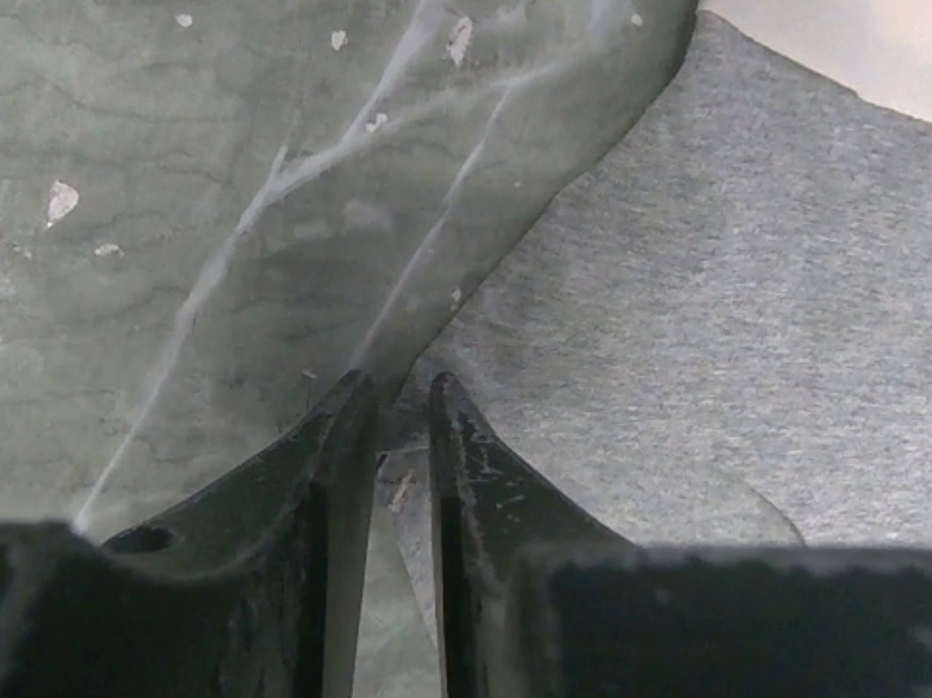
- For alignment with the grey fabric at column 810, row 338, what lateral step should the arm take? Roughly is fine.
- Right by 4 in.
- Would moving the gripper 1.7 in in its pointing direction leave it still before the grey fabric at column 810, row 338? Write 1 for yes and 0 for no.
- 0
